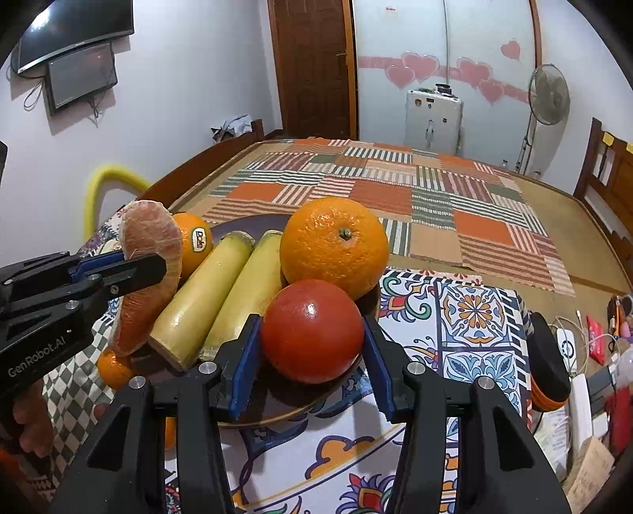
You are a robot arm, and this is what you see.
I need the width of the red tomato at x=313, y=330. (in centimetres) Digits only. 4.5
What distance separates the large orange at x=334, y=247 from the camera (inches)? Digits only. 5.0
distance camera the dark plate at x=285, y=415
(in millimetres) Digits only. 103
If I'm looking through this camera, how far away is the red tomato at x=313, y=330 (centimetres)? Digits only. 9.2
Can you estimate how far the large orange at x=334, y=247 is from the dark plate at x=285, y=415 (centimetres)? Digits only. 9.0
